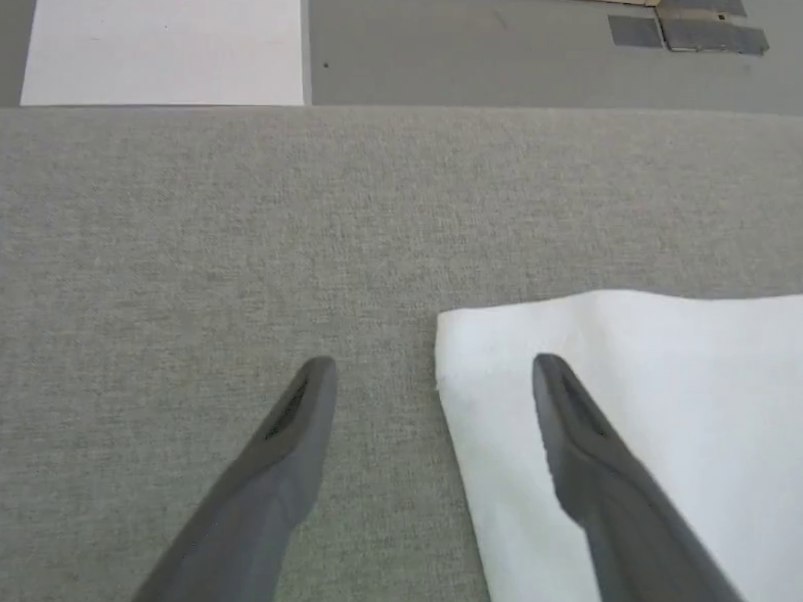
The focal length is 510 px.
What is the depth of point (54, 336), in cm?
15.1
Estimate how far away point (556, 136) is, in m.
0.195
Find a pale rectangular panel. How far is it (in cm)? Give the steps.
Pixel: (164, 42)
Endpoints: (28, 45), (309, 45)
Apparent span = 309 - 28 = 281 px
Real span: about 23.5 cm
Distance from the camera = focal length * real span / apparent span = 510 * 23.5 / 281 = 42.7 cm
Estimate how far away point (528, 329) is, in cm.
16.3
